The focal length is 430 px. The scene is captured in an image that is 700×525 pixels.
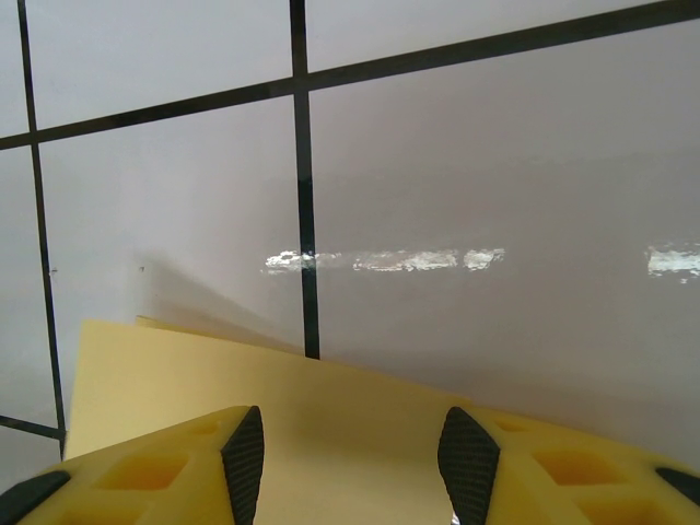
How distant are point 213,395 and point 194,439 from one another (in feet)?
0.14

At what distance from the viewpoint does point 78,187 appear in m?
0.13

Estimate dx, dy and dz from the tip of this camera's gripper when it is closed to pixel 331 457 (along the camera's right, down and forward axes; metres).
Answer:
(-0.006, 0.012, 0.011)

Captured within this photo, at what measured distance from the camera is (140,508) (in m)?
0.06

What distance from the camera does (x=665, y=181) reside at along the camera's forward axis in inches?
2.85

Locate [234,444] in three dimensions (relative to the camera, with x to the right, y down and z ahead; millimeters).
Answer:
(-20, 31, 76)

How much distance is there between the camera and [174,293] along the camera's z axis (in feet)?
0.39

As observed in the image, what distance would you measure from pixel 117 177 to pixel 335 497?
106 mm

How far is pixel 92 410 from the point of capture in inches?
5.28

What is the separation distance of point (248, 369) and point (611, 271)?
84 millimetres

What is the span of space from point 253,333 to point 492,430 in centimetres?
6.2

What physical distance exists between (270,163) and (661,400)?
3.65 inches

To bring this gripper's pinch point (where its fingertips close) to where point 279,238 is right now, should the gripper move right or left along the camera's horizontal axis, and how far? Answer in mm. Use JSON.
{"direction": "left", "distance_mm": 19}

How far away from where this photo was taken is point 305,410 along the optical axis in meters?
0.10

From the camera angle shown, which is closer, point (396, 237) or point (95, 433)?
point (396, 237)

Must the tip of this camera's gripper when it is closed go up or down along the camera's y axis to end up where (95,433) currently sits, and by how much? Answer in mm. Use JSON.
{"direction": "down", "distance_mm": 18}

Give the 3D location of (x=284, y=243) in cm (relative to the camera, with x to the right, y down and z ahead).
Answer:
(-1.6, -0.6, 10.4)

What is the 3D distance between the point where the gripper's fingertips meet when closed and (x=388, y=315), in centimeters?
2.5

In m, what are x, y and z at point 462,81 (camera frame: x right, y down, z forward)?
(0.022, -0.036, 0.084)

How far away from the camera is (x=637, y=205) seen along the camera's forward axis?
74 mm

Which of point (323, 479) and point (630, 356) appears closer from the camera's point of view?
point (630, 356)

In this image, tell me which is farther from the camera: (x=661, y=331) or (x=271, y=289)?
(x=271, y=289)

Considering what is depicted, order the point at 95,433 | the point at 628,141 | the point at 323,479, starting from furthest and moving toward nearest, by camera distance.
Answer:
the point at 95,433 > the point at 323,479 > the point at 628,141

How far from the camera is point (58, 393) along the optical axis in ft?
0.48

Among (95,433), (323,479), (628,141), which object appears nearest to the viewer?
(628,141)

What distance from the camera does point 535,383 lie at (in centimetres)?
8.4

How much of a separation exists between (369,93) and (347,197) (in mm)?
22
